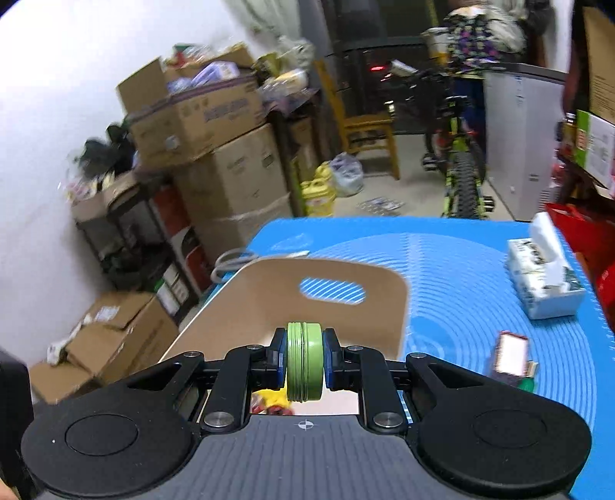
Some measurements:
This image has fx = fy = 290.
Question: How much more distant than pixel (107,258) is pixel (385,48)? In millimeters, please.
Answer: 1126 millimetres

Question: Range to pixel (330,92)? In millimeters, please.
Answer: 1630 millimetres

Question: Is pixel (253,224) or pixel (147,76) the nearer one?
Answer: pixel (147,76)

